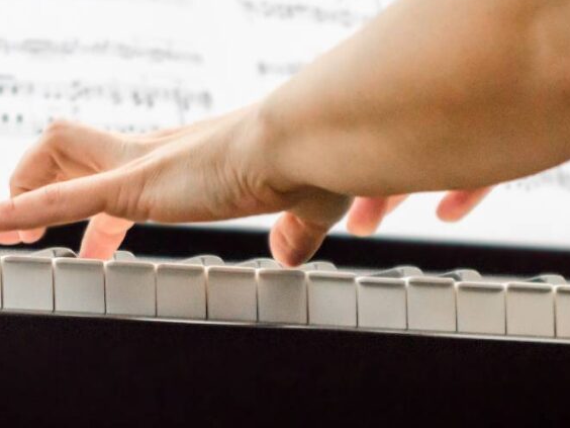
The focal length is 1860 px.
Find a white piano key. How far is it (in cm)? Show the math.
Position in the image: (30, 279)
Opposite edges: (10, 308), (54, 248)
Size in pixels = √((54 − 10)² + (308 − 248)²) = 74 px
Actual size ≈ 3.4 cm
Distance from the camera = focal length × actual size / size in pixels = 1860 × 3.4 / 74 = 85.5 cm
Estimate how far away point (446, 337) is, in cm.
87.8
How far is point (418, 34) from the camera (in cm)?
79.2
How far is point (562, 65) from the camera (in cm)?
76.5
